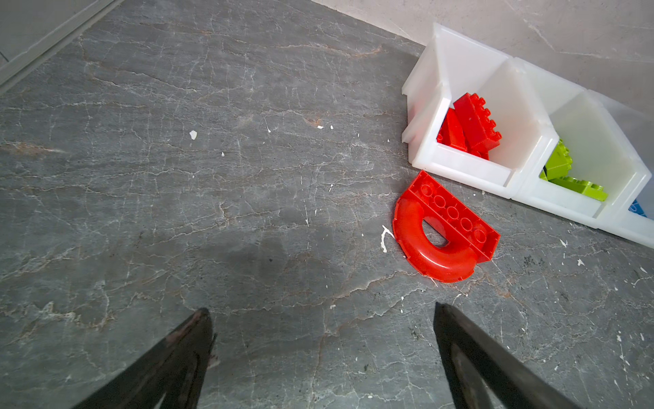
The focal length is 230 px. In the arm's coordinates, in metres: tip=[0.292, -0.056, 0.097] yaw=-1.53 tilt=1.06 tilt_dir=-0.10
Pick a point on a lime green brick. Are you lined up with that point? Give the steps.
Lime green brick: pixel (587, 188)
Spot straight below the gripper: (295, 337)
Offset right in the image ≈ 0.313 m
Offset up in the image ≈ 0.133 m
Image right, in the arm's axes = (cos(yaw), sin(yaw)) = (cos(-1.53), sin(-1.53)) = (0.041, -0.999)
Image up, in the arm's axes = (-sin(yaw), cos(yaw)) = (0.999, 0.041)
Move = offset right × image right + offset up × image up = 0.313 × (0.041, -0.999) + 0.133 × (0.999, 0.041) = (0.146, -0.307) m
Target = tip + move = (0.292, -0.056) + (0.146, -0.307) = (0.438, -0.363) m
Distance to move = √(0.146² + (-0.307)²) = 0.340 m
Lined up (within 0.02 m)? 0.340 ≥ 0.02, so no
